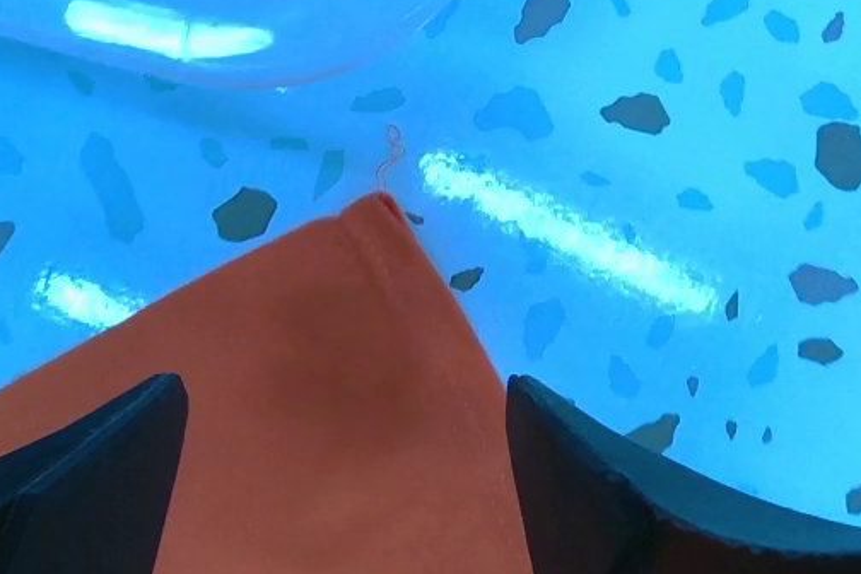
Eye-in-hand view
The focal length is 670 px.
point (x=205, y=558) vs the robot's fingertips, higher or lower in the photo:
lower
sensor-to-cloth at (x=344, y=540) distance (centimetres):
21.0
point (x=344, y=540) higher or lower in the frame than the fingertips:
lower
